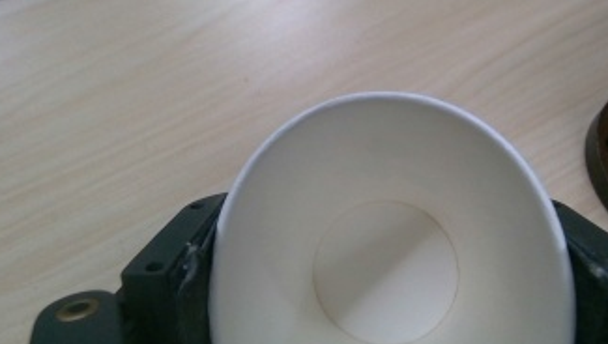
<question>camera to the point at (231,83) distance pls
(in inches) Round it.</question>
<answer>Approx. 9 in</answer>
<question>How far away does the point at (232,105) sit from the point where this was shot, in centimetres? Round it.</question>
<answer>Approx. 23 cm</answer>
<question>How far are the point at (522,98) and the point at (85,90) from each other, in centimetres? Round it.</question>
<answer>Approx. 25 cm</answer>
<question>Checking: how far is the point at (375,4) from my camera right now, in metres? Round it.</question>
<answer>Approx. 0.26 m</answer>
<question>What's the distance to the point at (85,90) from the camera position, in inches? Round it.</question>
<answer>Approx. 10 in</answer>
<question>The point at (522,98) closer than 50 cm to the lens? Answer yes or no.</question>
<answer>Yes</answer>
